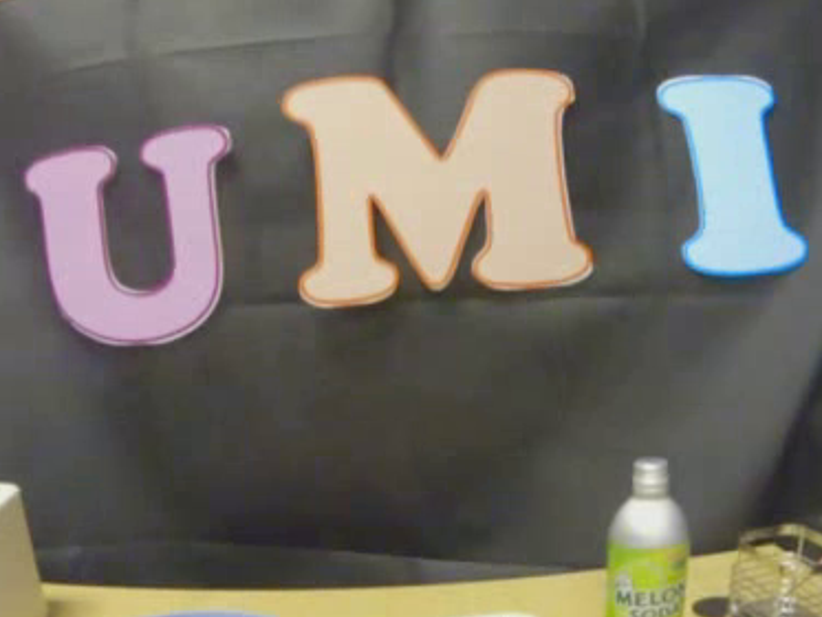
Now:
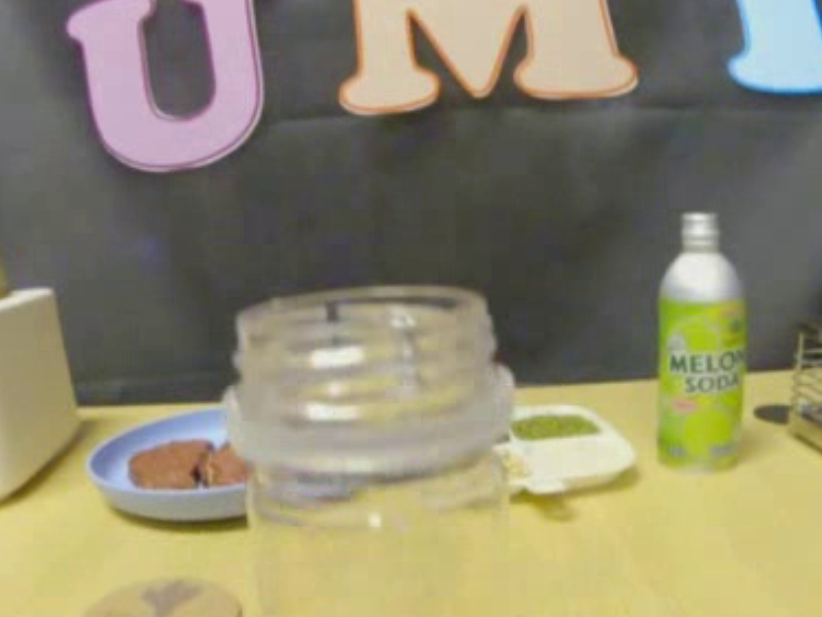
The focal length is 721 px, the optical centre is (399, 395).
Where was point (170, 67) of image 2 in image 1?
[130, 235]
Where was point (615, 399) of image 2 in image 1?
[561, 597]
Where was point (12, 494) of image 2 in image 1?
out of view
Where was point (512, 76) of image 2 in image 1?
[470, 266]
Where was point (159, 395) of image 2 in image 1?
[120, 571]
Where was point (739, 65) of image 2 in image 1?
[693, 248]
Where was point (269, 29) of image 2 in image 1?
[230, 204]
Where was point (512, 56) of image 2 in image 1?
[471, 245]
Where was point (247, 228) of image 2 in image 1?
[204, 408]
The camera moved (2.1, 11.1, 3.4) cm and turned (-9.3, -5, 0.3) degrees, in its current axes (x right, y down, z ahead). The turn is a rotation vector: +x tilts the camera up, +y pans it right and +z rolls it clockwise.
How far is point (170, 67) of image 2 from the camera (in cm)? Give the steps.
In image 1: (130, 235)
Lens distortion: too large to triangulate
Estimated depth ≈ 79.6 cm
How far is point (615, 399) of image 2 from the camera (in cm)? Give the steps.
In image 1: (561, 597)
Lens distortion: too large to triangulate
Estimated depth ≈ 64.6 cm
